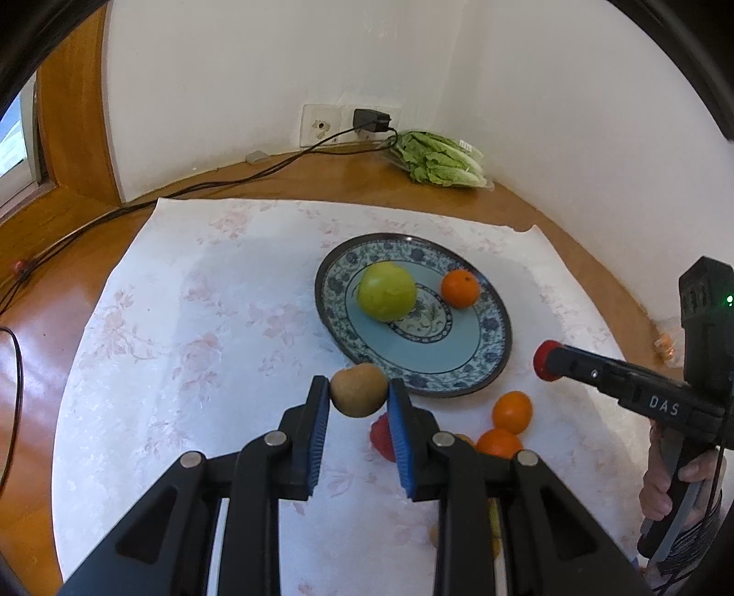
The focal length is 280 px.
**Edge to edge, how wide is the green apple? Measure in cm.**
It's about 4.5cm across.

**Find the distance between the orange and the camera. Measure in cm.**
The depth is 23.0cm.

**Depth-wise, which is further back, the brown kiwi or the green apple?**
the green apple

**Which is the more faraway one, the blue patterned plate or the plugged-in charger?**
That's the plugged-in charger.

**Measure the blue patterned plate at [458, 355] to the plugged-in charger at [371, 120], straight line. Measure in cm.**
Roughly 46.5cm.

